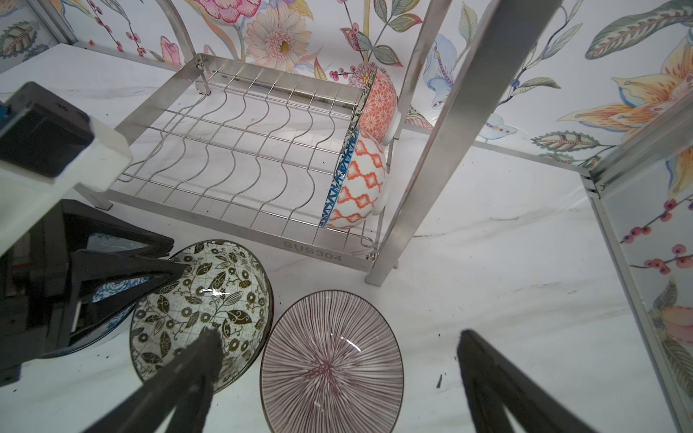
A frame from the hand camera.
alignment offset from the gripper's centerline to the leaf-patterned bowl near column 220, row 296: Left 0.122 m, then down 0.110 m.
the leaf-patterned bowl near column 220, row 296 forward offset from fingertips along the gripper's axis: 0.128 m.
